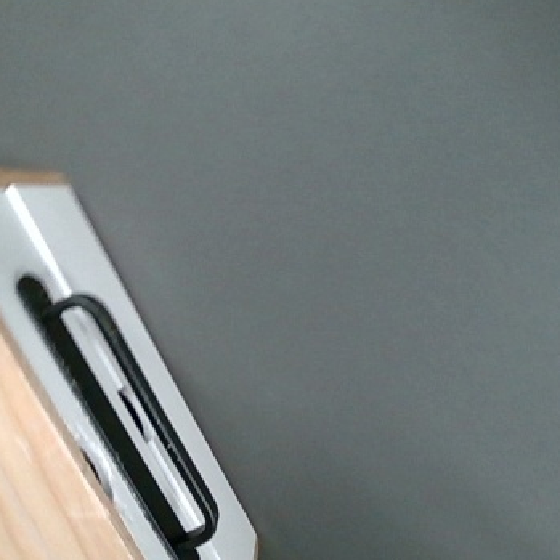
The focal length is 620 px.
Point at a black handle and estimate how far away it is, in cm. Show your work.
Location: (48, 315)
Edge pixels: (62, 301), (202, 544)
Size in pixels = sqrt((202 - 62)^2 + (544 - 301)^2) = 280 px
True size: about 16.5 cm
Distance = focal length * true size / size in pixels = 620 * 16.5 / 280 = 36.5 cm
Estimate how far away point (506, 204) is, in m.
0.455
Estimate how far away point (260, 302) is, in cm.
49.2
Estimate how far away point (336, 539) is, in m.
0.544
